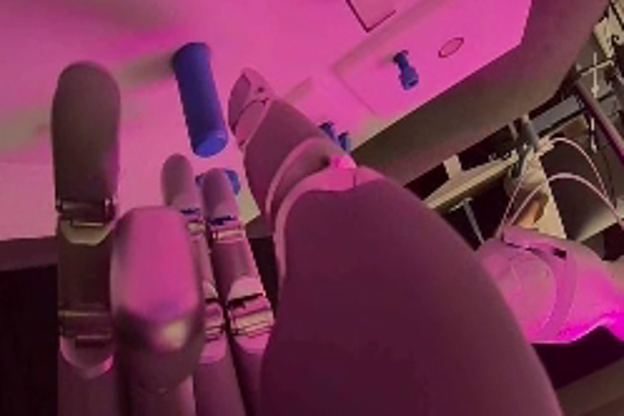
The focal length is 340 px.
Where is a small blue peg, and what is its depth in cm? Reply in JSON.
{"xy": [199, 96], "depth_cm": 12.6}
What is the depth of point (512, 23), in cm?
24.2
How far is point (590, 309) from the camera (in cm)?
34.5
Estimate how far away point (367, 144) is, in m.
0.39
